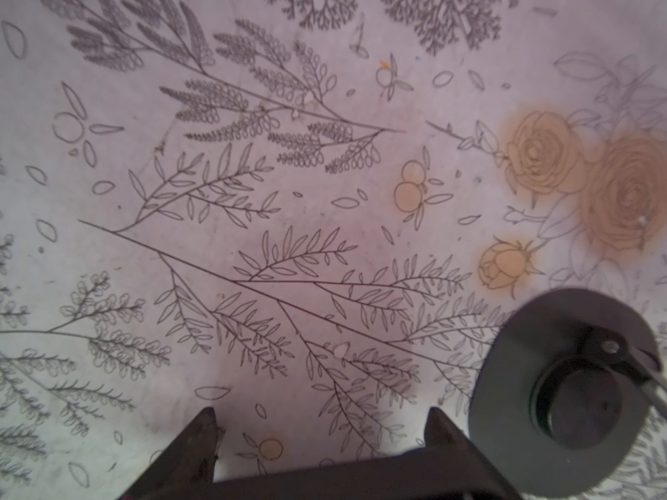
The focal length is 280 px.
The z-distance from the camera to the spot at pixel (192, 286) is 9.0 cm.
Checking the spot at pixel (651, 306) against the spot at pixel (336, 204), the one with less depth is the spot at pixel (336, 204).
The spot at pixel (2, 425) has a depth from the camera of 8.4 cm.
